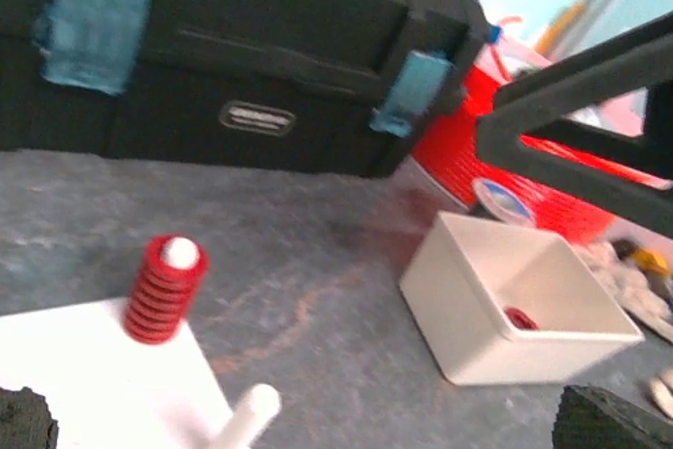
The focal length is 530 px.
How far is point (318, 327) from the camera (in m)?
0.36
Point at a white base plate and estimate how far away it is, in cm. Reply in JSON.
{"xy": [111, 442], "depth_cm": 23.1}
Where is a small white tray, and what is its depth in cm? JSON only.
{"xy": [570, 352], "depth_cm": 37.3}
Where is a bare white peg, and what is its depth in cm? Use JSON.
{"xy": [240, 423], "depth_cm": 21.2}
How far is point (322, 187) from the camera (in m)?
0.49
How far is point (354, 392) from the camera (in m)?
0.33
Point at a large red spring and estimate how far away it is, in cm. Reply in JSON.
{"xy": [166, 290], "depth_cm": 25.2}
